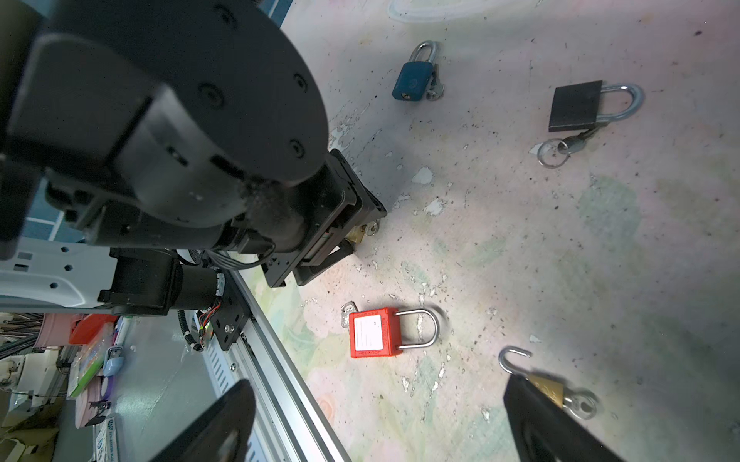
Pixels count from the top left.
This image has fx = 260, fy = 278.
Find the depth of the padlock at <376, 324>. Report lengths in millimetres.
233 mm

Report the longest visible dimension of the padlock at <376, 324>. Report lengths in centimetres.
8.2 cm

